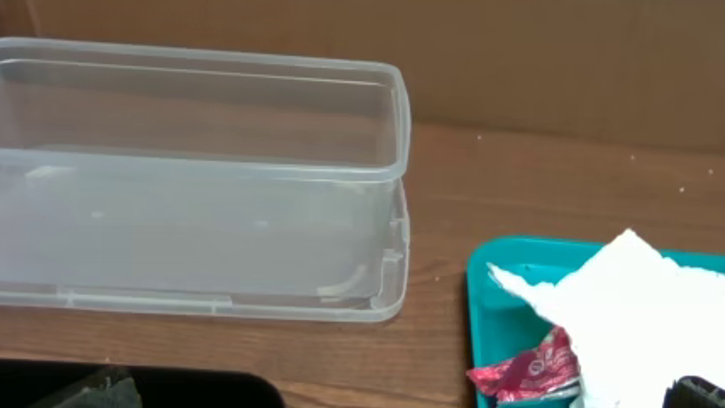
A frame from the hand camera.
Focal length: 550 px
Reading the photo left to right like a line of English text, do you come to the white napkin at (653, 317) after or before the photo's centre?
After.
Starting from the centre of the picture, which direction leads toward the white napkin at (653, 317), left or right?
Right.
